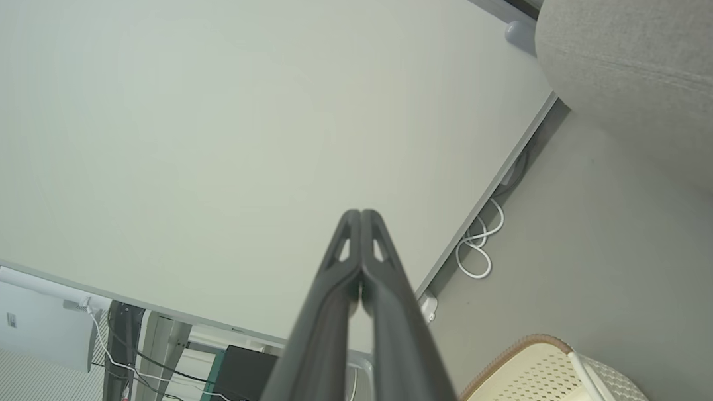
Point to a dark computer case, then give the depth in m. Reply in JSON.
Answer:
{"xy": [243, 377], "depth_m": 1.771}

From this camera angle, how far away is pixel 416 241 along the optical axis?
2.665 ft

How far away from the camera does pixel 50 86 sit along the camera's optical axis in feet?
1.974

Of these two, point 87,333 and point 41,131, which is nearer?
point 41,131

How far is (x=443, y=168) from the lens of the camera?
0.722 meters

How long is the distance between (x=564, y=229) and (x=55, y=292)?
130.1 centimetres

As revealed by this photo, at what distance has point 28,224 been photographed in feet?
2.416

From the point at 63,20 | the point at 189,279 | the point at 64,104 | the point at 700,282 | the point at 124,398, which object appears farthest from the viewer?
the point at 124,398

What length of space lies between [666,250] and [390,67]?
534 mm

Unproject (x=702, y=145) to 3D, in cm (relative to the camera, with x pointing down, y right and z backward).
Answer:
(-3.5, 21.9, -19.0)

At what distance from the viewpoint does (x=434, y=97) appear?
64.9 centimetres

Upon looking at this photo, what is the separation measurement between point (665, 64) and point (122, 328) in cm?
127.6

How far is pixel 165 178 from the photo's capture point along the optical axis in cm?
70.1

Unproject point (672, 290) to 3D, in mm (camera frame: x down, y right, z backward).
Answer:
(124, 432, -413)

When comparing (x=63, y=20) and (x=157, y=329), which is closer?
(x=63, y=20)

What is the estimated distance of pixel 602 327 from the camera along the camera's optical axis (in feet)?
1.582

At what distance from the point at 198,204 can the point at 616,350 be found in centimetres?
81.9

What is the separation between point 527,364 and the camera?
17.90 inches
